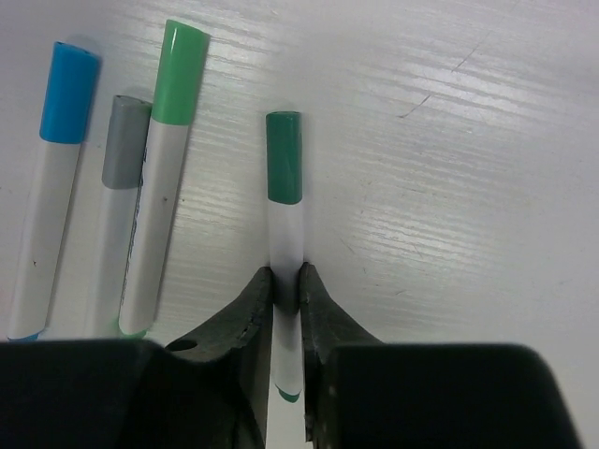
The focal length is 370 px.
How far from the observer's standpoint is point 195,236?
0.460 ft

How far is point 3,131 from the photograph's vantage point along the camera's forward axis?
12.6 cm

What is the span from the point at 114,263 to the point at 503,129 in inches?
5.87

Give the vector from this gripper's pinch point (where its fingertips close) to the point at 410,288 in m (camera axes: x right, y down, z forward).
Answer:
(0.050, 0.006, 0.001)

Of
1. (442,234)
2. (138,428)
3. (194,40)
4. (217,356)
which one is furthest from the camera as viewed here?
(442,234)

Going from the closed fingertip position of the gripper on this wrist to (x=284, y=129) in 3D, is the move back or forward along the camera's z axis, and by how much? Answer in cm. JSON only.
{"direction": "back", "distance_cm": 3.0}

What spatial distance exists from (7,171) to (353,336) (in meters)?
0.135

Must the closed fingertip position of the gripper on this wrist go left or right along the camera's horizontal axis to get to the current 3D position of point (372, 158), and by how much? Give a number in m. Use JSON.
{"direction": "right", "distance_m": 0.030}

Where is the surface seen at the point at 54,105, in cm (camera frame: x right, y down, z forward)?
(-7.9, -3.9, 11.7)

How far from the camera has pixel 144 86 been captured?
0.396ft

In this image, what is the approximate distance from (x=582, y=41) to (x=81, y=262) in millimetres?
192

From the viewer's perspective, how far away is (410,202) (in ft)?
0.446

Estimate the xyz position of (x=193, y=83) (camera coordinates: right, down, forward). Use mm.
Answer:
(-34, -46, 117)

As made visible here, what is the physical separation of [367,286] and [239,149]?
0.241 ft

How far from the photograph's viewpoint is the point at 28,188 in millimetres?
134

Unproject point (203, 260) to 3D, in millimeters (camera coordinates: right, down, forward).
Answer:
(-38, 13, 145)

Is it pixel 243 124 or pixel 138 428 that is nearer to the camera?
pixel 138 428

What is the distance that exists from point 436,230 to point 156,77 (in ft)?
0.368

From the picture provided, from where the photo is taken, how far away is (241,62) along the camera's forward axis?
0.118m

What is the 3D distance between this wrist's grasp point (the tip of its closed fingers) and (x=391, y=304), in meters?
0.045

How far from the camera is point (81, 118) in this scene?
122mm

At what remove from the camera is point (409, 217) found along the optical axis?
5.45 inches

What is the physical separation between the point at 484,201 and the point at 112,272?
0.143 metres

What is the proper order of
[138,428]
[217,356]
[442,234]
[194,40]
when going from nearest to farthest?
[138,428] → [217,356] → [194,40] → [442,234]

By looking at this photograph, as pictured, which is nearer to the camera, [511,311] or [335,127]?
[335,127]

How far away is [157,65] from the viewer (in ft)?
0.389

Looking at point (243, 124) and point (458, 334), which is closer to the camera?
point (243, 124)
